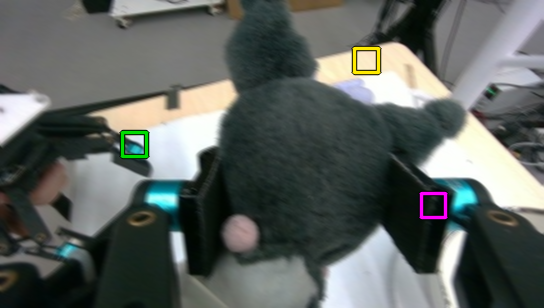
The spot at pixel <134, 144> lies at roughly 284 mm from the camera.
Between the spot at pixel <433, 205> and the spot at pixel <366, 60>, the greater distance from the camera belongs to the spot at pixel <366, 60>.
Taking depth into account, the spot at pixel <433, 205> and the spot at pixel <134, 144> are 283 mm apart.
